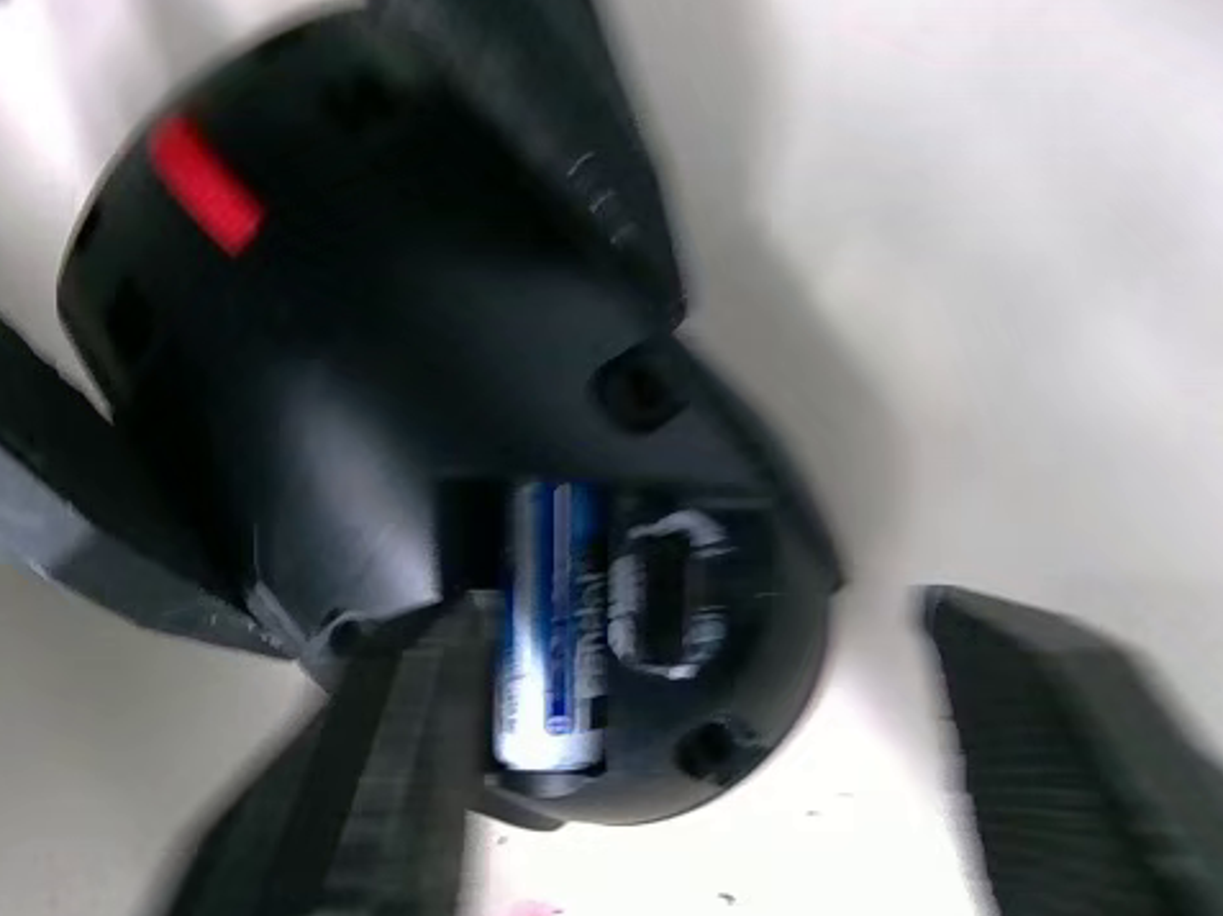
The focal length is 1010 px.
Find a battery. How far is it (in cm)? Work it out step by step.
Location: (544, 627)
Edge pixels: (549, 483), (549, 791)
Apparent size = 791 − 483 = 308 px
Actual size ≈ 3.5 cm
Depth = focal length × actual size ÷ apparent size = 1010 × 3.5 ÷ 308 = 11.5 cm
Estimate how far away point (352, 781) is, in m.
0.070
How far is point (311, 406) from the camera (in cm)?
11.3
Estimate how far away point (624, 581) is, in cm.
11.2
